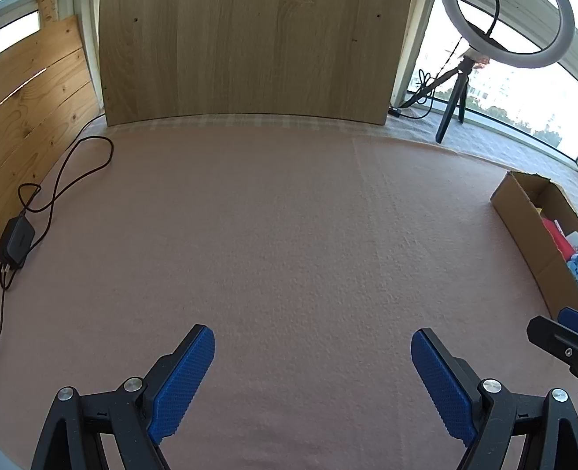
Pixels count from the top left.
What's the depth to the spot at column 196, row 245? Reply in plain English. The spot at column 196, row 245 has a depth from the camera of 10.7 inches.
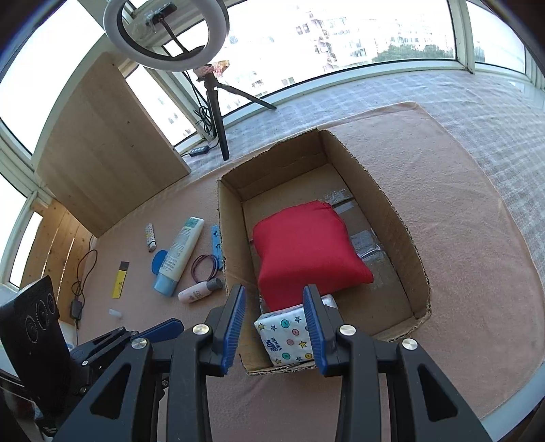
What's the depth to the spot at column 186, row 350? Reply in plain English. The spot at column 186, row 350 has a depth from the camera of 2.5 inches.
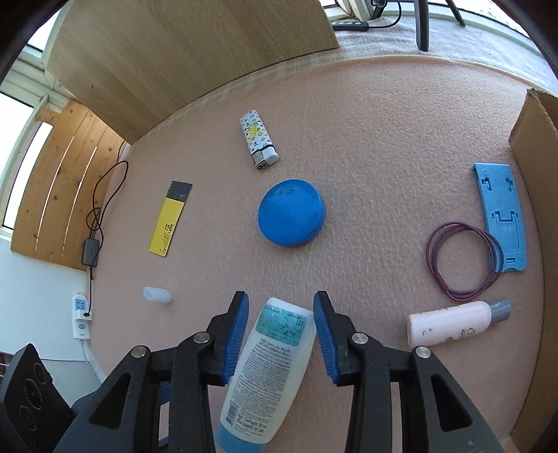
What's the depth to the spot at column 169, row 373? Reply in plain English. The spot at column 169, row 373 has a depth from the camera of 2.4 inches.
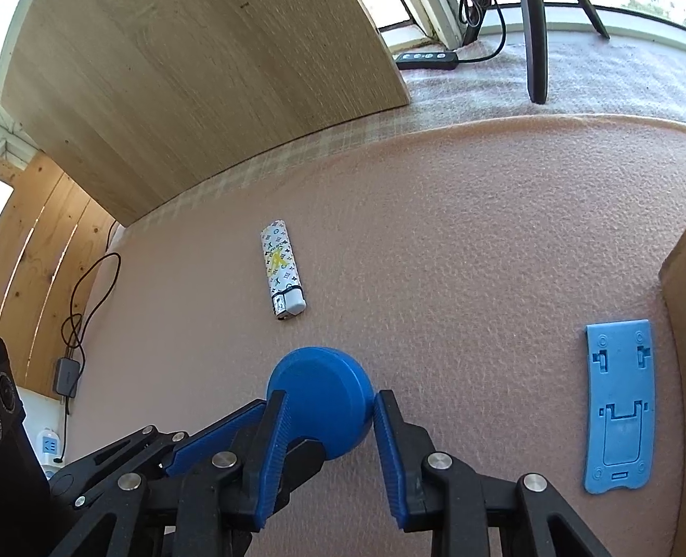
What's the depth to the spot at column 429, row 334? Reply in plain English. The spot at column 429, row 334 has a depth from the camera of 6.3 inches.
